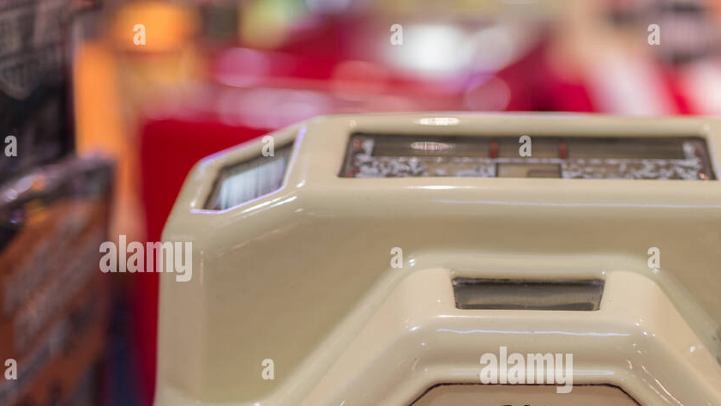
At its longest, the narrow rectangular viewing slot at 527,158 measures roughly 181 millimetres.
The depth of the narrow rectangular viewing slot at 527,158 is 831 millimetres.
